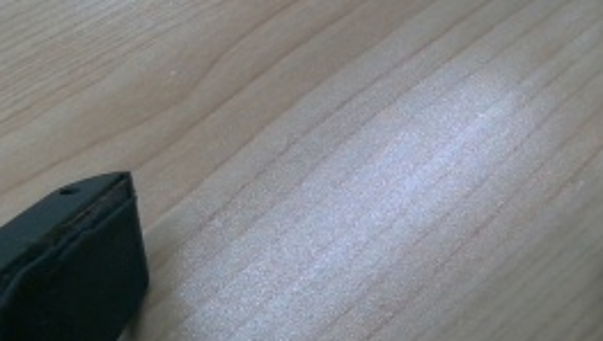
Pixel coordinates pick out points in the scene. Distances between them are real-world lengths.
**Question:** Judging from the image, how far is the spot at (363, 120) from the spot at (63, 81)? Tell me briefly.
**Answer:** Around 7 cm.

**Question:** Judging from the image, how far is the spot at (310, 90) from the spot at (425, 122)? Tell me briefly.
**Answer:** Around 3 cm.

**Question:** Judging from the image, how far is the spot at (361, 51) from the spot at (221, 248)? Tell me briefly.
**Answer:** Around 6 cm.

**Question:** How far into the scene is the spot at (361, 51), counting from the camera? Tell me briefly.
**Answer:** Around 12 cm.

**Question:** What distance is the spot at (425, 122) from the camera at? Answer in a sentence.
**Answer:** I'd estimate 11 cm.

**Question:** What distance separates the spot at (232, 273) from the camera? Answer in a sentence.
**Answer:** The depth is 10 cm.

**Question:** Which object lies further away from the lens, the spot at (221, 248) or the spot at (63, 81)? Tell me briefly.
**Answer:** the spot at (63, 81)

